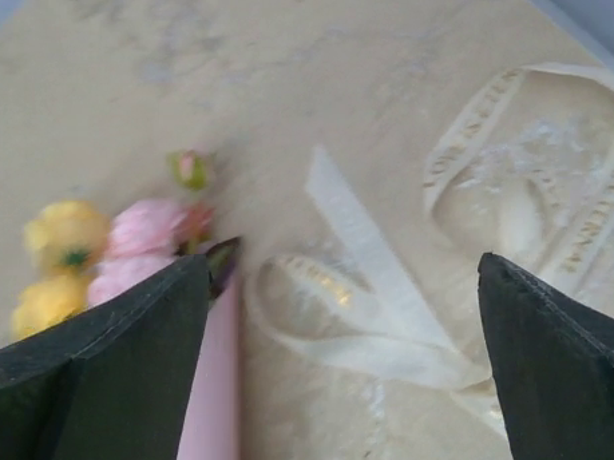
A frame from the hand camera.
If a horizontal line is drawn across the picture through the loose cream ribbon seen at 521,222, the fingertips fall below it.
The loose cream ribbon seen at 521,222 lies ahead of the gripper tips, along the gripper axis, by 15.7 cm.
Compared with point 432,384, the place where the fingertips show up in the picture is higher.
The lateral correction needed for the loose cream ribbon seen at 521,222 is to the right.
